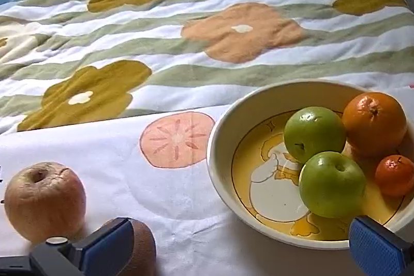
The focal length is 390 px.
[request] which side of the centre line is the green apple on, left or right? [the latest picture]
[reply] right
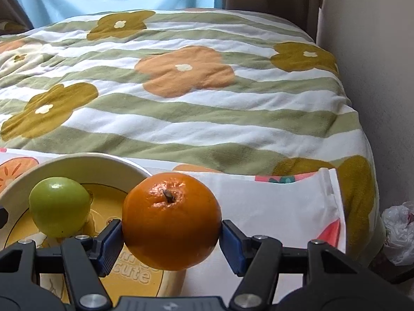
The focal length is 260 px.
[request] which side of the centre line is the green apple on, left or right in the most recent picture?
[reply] left
